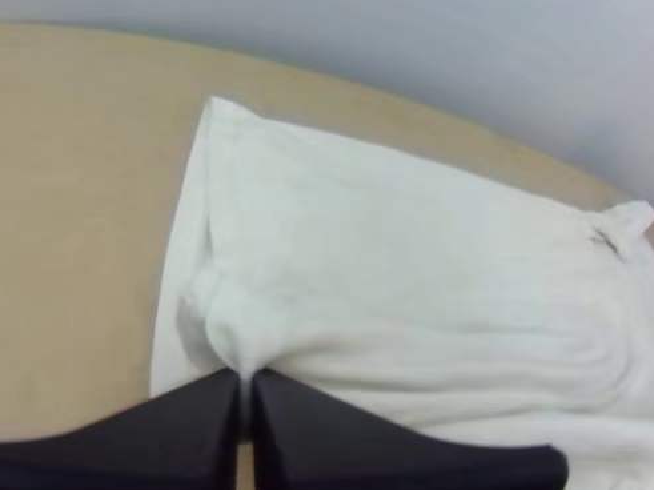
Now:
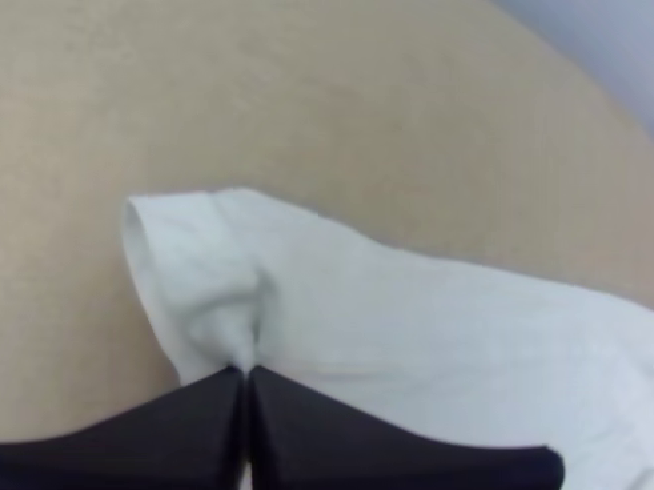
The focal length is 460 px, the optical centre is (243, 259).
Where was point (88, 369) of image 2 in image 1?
[180, 345]
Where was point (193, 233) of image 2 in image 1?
[225, 268]
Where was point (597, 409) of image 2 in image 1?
[519, 348]
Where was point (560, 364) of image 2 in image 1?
[473, 319]
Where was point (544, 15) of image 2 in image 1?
[431, 91]
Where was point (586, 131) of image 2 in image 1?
[474, 166]
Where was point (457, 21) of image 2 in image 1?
[363, 118]
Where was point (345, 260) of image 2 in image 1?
[310, 273]
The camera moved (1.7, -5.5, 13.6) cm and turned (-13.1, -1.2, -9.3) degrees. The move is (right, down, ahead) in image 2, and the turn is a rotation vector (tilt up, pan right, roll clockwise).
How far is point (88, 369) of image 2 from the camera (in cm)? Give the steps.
Match in image 1: (180, 345)
Lens distortion: too large to triangulate
Depth ≈ 14.7 cm
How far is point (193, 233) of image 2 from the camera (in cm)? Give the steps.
Match in image 1: (225, 268)
Lens distortion: small
Without the rotation = (225, 268) rotated by (13.1, 1.2, 9.3) degrees = (242, 160)
Disparity in y = 160 - 233 = -73 px
Pixels from centre = 160 - 259 = -99 px
Depth = (focal length × move down - pixels from centre × move ahead) / disparity = (460 × (-5.5) - (-99) × 13.6) / (-73) = (-2530 - (-1346.4)) / (-73) = -1183.6 / (-73) = 16.2 cm
